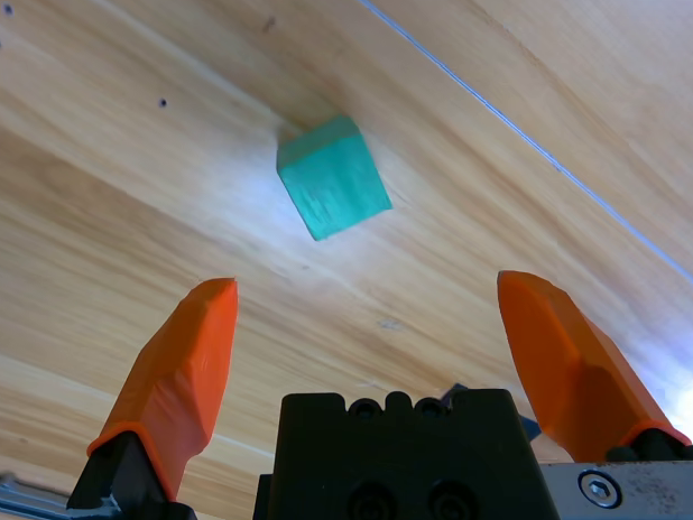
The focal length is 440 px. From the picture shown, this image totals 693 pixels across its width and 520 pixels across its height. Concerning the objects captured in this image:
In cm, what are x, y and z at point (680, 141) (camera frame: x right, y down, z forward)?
(19.1, -6.8, 25.3)

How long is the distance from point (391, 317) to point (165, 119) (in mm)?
176

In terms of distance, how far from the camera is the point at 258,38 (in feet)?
0.67

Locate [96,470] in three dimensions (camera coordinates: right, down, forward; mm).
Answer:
(-45, 38, 78)

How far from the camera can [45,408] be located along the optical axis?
0.955 feet

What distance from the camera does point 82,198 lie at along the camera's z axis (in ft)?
0.75

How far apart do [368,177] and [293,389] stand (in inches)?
6.87

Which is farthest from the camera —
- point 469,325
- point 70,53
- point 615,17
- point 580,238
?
point 469,325

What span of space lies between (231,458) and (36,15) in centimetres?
30.2

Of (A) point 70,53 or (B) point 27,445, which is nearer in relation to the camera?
(A) point 70,53

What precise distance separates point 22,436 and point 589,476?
1.191ft

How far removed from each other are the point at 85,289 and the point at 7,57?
12.3 centimetres

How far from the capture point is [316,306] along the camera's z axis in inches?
10.95

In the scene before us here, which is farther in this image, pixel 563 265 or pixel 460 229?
pixel 563 265

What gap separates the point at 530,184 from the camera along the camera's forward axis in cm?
25.5

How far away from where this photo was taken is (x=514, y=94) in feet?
0.75

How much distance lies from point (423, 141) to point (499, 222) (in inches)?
2.78

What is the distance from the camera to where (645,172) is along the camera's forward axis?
26.0 centimetres

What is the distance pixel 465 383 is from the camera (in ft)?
1.07

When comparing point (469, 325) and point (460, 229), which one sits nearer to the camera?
point (460, 229)

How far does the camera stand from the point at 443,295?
0.936ft

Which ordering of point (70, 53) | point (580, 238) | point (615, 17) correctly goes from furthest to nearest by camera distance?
point (580, 238), point (615, 17), point (70, 53)

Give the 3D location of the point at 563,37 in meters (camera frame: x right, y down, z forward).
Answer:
(0.108, -0.110, 0.219)
